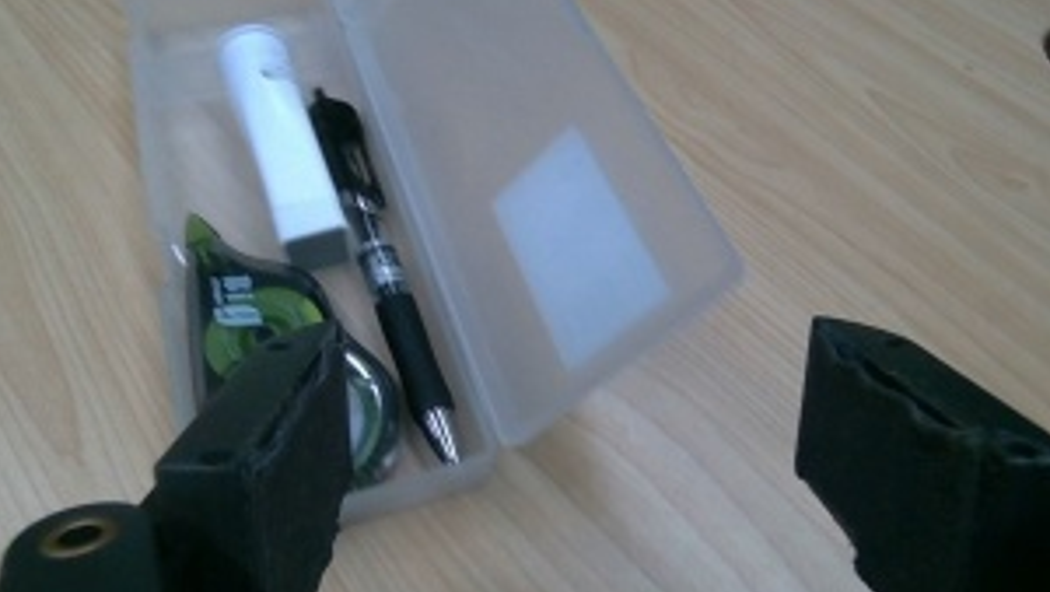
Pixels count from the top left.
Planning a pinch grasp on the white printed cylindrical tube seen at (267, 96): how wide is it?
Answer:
1.9 centimeters.
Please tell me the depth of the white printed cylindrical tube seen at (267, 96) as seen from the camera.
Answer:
24.5 centimeters.
